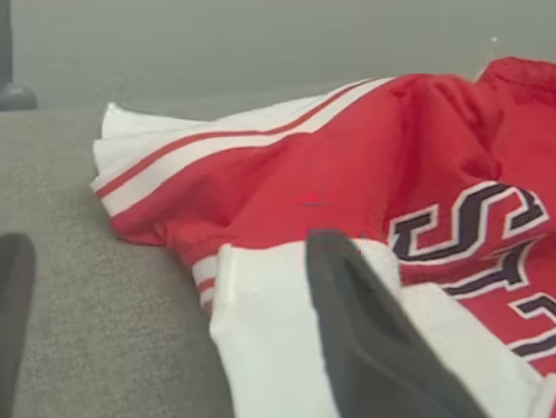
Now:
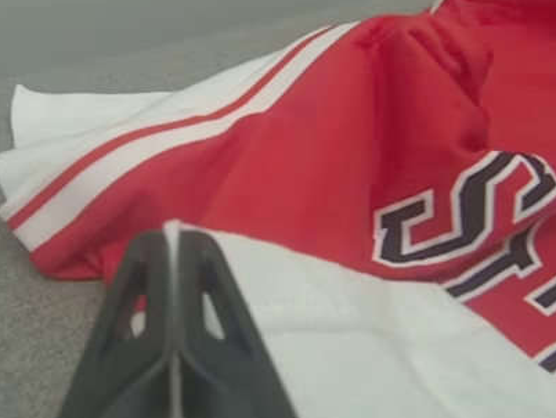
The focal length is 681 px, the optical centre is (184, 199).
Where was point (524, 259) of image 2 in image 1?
[514, 276]
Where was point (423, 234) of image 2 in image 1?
[428, 241]
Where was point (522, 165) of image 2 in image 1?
[514, 194]
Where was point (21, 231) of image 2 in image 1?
[107, 200]
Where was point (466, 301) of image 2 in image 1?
[459, 299]
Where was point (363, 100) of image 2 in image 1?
[390, 131]
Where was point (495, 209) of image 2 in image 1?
[488, 225]
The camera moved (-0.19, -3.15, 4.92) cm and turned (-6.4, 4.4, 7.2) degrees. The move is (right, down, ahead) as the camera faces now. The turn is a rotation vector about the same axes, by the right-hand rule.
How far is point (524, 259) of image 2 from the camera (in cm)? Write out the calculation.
In image 1: (514, 276)
Lens distortion: small
Corrected for the turn = (514, 276) rotated by (6.4, -4.4, -7.2) degrees = (453, 161)
Parallax in y = 161 - 259 = -98 px
Pixels from centre = 161 - 199 = -38 px
Depth = (focal length · move down - pixels from centre · move ahead) / parallax = (681 · (-3.15) - (-38) · 4.92) / (-98) = (-2145.15 - (-186.96)) / (-98) = -1958.19 / (-98) = 20.0 cm
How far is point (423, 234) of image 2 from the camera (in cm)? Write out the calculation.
In image 1: (428, 241)
Lens distortion: small
Corrected for the turn = (428, 241) rotated by (6.4, -4.4, -7.2) degrees = (369, 138)
Parallax in y = 138 - 234 = -96 px
Pixels from centre = 138 - 199 = -61 px
Depth = (focal length · move down - pixels from centre · move ahead) / parallax = (681 · (-3.15) - (-61) · 4.92) / (-96) = (-2145.15 - (-300.12)) / (-96) = -1845.03 / (-96) = 19.2 cm
